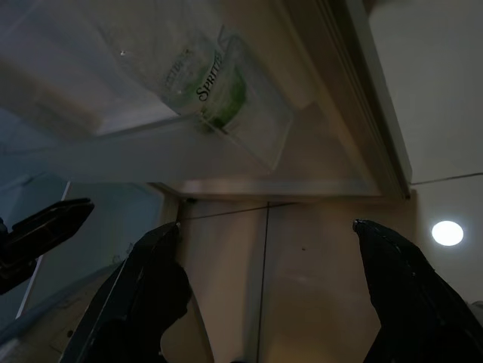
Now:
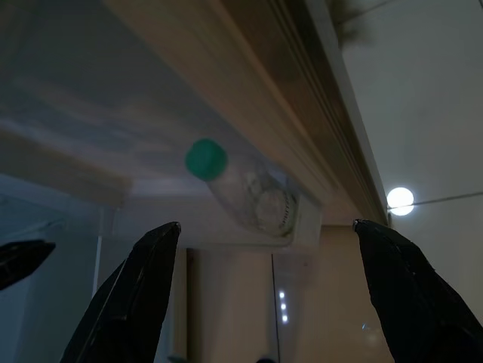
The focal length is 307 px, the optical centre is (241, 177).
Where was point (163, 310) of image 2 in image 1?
on the gripper
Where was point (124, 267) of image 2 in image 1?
on the gripper
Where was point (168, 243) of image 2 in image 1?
on the gripper
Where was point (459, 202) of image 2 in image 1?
out of view
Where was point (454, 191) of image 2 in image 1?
out of view
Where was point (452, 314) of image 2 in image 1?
on the gripper
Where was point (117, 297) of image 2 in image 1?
on the gripper
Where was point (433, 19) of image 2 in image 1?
out of view
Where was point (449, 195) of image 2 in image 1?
out of view
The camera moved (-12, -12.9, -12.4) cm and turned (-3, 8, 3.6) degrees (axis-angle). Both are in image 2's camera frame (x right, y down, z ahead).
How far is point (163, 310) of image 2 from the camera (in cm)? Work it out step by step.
Same point in image 1: it moves with the camera, so can't triangulate
Depth by eye ≈ 9.2 cm
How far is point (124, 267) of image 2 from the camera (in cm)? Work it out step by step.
Same point in image 1: it moves with the camera, so can't triangulate
Depth by eye ≈ 8.2 cm
